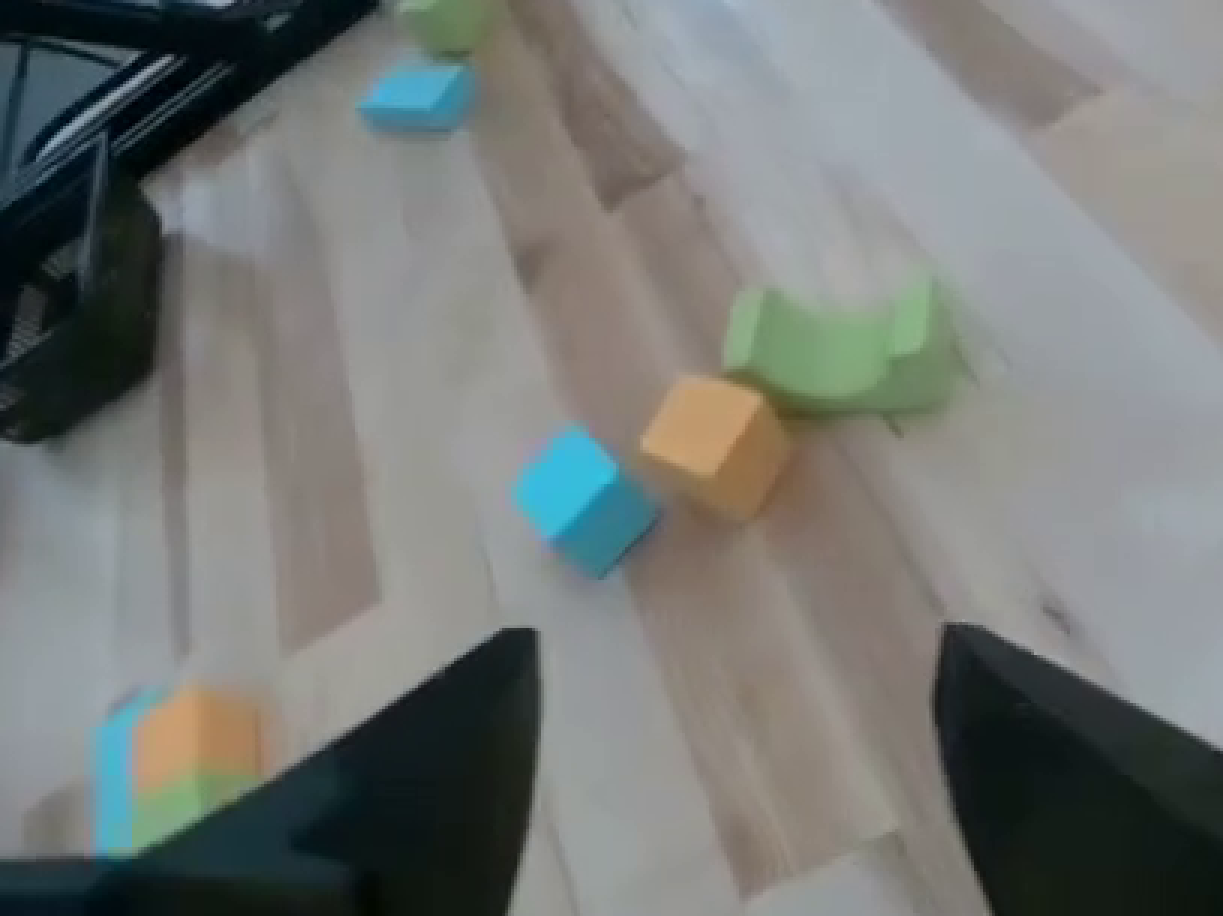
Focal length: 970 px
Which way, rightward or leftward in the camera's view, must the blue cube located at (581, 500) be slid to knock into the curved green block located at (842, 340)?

rightward

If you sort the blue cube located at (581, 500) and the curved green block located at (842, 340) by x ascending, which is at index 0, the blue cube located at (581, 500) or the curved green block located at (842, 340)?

the blue cube

